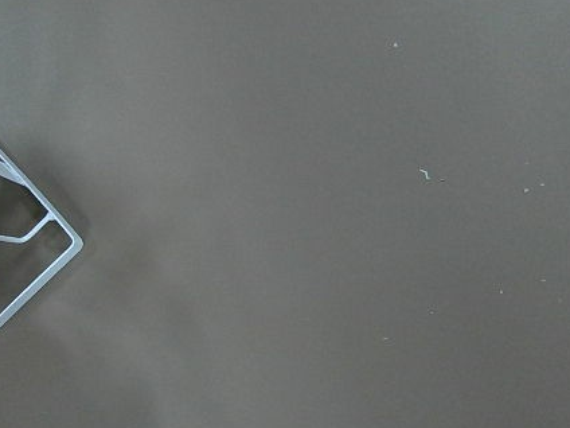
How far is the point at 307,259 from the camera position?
1.303ft

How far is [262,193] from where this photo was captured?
40.7 centimetres

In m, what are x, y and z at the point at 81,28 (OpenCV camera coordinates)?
(-0.143, -0.130, 0.437)

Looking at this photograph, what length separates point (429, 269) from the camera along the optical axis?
0.390m

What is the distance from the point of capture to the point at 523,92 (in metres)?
0.404

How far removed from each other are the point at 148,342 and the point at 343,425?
13.3cm

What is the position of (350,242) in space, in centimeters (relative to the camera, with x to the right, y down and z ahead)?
(4.1, 1.8, 39.7)

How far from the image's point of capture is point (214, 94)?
42.1 centimetres

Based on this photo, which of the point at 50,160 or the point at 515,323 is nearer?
the point at 515,323

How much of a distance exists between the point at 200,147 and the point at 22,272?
0.481 ft

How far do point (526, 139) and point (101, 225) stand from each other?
10.90 inches

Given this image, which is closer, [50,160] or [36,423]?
[36,423]

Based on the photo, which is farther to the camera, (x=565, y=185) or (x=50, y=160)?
(x=50, y=160)

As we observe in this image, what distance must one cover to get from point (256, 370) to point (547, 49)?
10.70 inches

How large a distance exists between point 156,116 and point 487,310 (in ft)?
0.806

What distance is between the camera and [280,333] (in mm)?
391

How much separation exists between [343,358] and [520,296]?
4.43 inches

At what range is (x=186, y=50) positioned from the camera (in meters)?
0.428

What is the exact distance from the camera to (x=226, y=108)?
0.419m

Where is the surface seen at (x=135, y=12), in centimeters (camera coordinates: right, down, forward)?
(-10.4, -14.0, 43.6)

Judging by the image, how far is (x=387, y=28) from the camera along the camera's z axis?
1.372ft
